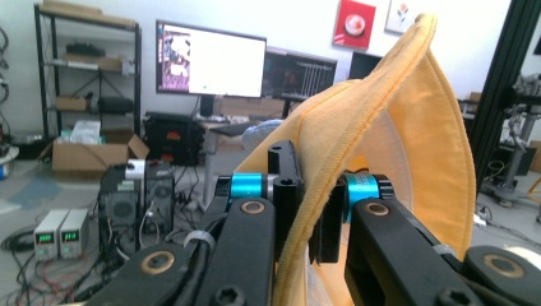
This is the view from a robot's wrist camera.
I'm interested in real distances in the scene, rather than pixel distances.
[INFO] the point at (262, 105)–the point at (86, 80) distance: 6 feet
[INFO] the point at (171, 32) camera distance: 5 feet
[INFO] real distance the point at (171, 32) to the point at (86, 42): 5 feet
[INFO] the point at (74, 255) observed depth: 4 feet
[INFO] distant one of the point at (86, 42), the point at (200, 191): the point at (86, 42)
[INFO] the point at (262, 105) range from camera: 8 feet
